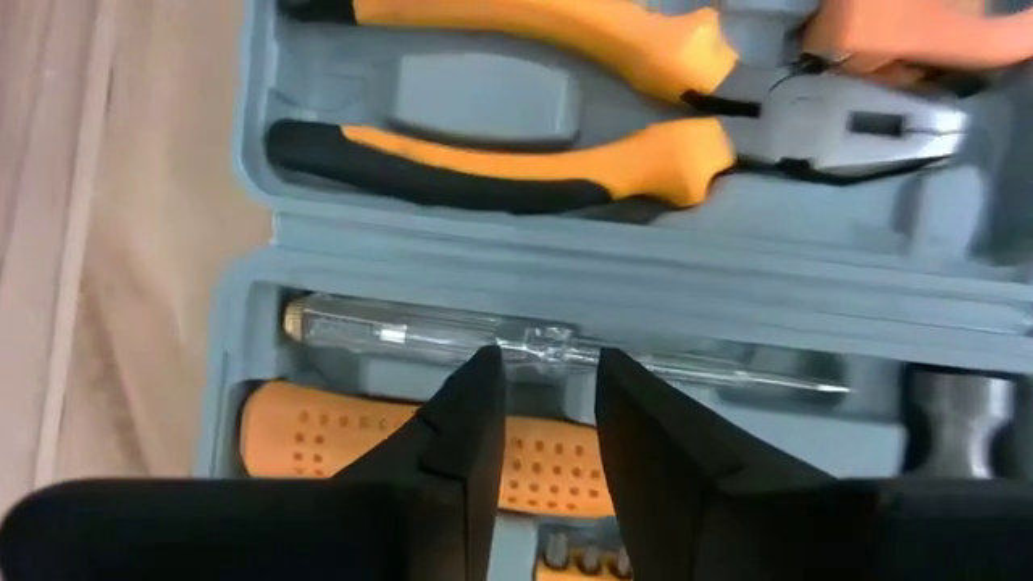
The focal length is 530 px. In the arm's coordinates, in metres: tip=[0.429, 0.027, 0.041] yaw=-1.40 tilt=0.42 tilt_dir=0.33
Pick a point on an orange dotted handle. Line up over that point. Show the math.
Orange dotted handle: at (310, 428)
Where the gripper would land: (564, 371)
Gap right in the image: about -0.061 m
Gap up in the image: about -0.015 m
Image right, in the arm's axes = (cos(yaw), sin(yaw)) = (cos(-1.40), sin(-1.40)) = (0.170, -0.985)
Image up, in the arm's axes = (-sin(yaw), cos(yaw)) = (0.985, 0.170)
Move = gap right * image right + gap up * image up = -0.061 * (0.170, -0.985) + (-0.015) * (0.985, 0.170) = (-0.025, 0.058) m
Goal = tip + move = (0.429, 0.027) + (-0.025, 0.058) = (0.404, 0.085) m
Distance to move = sqrt((-0.025)^2 + 0.058^2) = 0.063 m
Lined up to begin with (within 0.02 m)? 0.063 >= 0.02, so no
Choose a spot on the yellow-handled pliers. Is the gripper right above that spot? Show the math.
Yellow-handled pliers: at (823, 126)
Where the gripper would land: (564, 371)
Gap right in the image: about 0.061 m
Gap up in the image: about 0.059 m
Image right, in the arm's axes = (cos(yaw), sin(yaw)) = (cos(-1.40), sin(-1.40)) = (0.170, -0.985)
Image up, in the arm's axes = (-sin(yaw), cos(yaw)) = (0.985, 0.170)
Move = gap right * image right + gap up * image up = 0.061 * (0.170, -0.985) + 0.059 * (0.985, 0.170) = (0.068, -0.050) m
Goal = tip + move = (0.429, 0.027) + (0.068, -0.050) = (0.497, -0.023) m
Distance to move = sqrt(0.068^2 + (-0.050)^2) = 0.084 m
Lined up (within 0.02 m)? 0.084 >= 0.02, so no
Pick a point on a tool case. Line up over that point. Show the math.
Tool case: at (869, 273)
Where the gripper would land: (564, 371)
Gap right in the image: about 0.070 m
Gap up in the image: about 0.023 m
Image right, in the arm's axes = (cos(yaw), sin(yaw)) = (cos(-1.40), sin(-1.40)) = (0.170, -0.985)
Image up, in the arm's axes = (-sin(yaw), cos(yaw)) = (0.985, 0.170)
Move = gap right * image right + gap up * image up = 0.070 * (0.170, -0.985) + 0.023 * (0.985, 0.170) = (0.035, -0.065) m
Goal = tip + move = (0.429, 0.027) + (0.035, -0.065) = (0.464, -0.038) m
Distance to move = sqrt(0.035^2 + (-0.065)^2) = 0.074 m
Lined up to begin with (within 0.02 m)? 0.074 >= 0.02, so no
